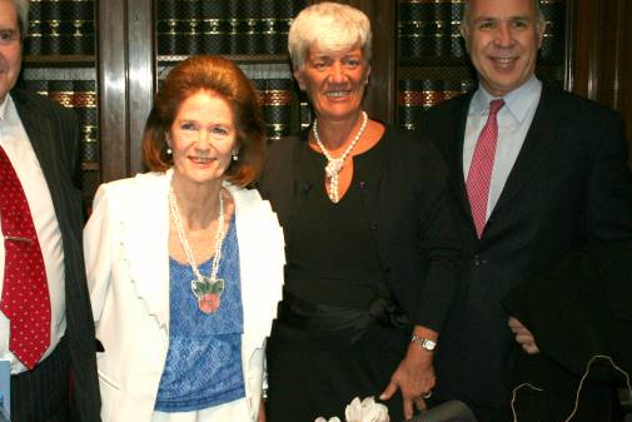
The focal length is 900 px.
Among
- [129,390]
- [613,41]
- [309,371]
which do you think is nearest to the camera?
[129,390]

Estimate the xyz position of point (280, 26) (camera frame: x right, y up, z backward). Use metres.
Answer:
(-0.14, 0.72, -3.55)

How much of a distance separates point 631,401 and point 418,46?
5.59ft

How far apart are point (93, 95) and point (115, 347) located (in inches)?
67.3

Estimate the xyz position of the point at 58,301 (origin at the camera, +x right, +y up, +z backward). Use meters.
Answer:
(-0.60, -0.21, -2.04)

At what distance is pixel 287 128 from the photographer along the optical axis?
3.61 m

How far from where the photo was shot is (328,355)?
233 cm

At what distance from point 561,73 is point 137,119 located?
1.68 meters

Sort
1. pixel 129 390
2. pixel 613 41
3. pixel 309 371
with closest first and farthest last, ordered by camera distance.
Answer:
1. pixel 129 390
2. pixel 309 371
3. pixel 613 41

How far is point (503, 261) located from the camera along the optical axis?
247 cm

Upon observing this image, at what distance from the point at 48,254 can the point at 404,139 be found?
101cm

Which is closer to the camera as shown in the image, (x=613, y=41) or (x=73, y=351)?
(x=73, y=351)

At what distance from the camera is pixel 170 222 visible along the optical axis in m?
2.15

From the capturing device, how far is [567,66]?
11.9ft

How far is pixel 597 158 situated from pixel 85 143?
1.94m

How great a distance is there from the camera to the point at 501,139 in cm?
261

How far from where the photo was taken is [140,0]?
3387 millimetres

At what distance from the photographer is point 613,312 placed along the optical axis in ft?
7.10

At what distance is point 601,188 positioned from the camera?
2.48m

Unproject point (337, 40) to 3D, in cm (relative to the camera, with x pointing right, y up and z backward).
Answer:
(5, 44, -238)

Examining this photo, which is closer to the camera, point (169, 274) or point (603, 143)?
point (169, 274)

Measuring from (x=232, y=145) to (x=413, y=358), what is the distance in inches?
29.8

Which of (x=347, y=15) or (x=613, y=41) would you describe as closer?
(x=347, y=15)
